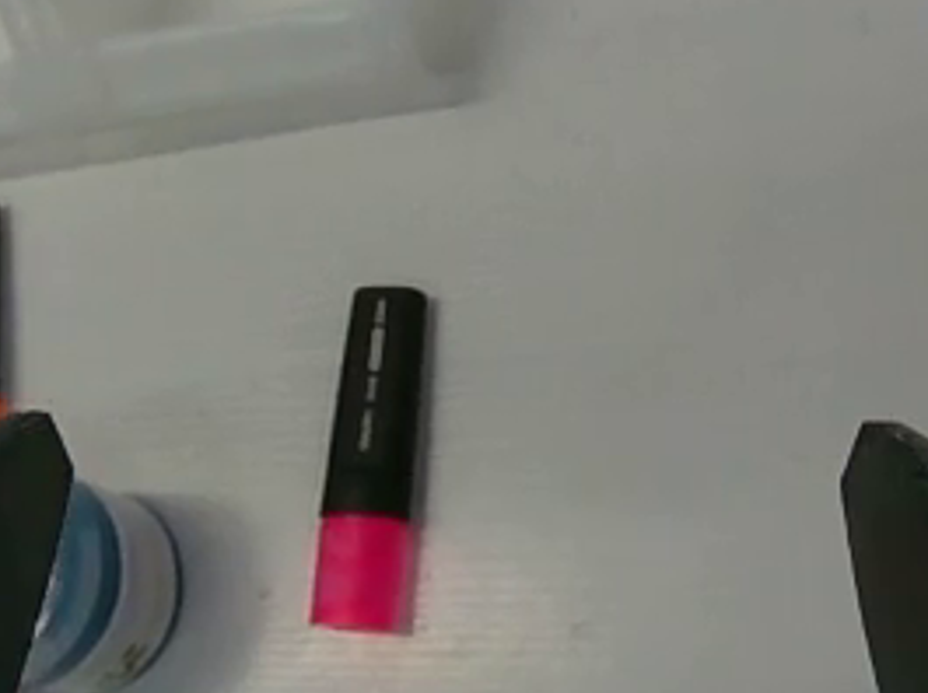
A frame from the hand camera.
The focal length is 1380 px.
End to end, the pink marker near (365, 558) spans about 10.2 centimeters.
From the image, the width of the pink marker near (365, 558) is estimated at 2.6 centimeters.
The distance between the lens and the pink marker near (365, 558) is 40.1 centimeters.
